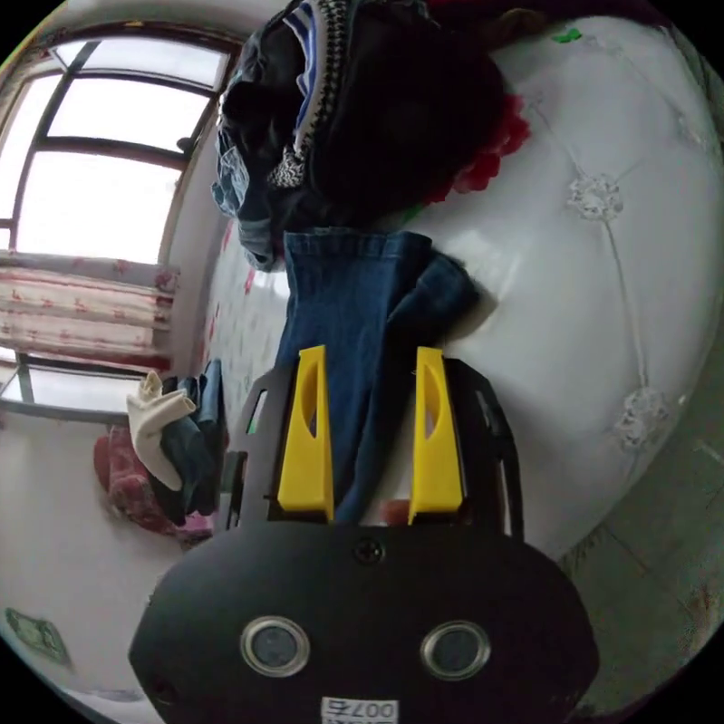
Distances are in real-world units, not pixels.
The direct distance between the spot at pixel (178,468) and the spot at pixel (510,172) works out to 105 centimetres.
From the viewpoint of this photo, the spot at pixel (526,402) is 12 centimetres away.
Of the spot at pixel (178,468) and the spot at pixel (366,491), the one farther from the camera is the spot at pixel (178,468).
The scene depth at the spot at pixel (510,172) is 13 centimetres.
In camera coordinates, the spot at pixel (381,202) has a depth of 20 centimetres.
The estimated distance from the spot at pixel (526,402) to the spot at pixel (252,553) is 14 centimetres.
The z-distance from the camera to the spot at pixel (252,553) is 4 centimetres.
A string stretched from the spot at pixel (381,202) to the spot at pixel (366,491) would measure 24 centimetres.
